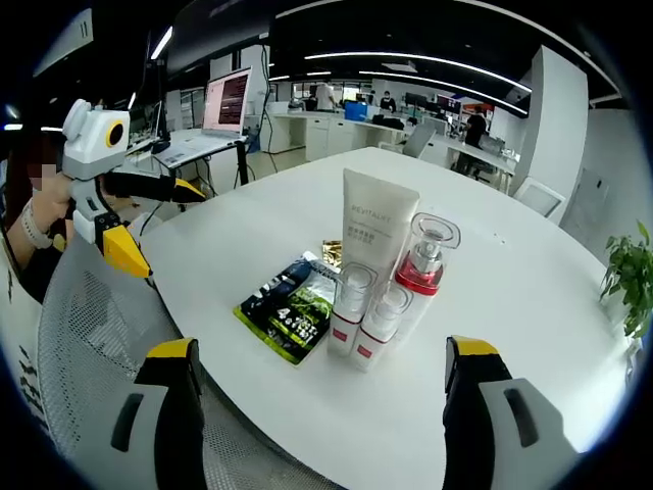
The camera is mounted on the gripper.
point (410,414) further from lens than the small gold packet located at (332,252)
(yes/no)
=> no
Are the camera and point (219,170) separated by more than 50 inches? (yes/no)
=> yes
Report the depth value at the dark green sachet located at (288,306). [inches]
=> 10.9
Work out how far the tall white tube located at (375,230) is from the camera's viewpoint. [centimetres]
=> 15.9
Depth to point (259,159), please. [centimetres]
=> 325.6
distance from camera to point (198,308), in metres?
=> 0.261
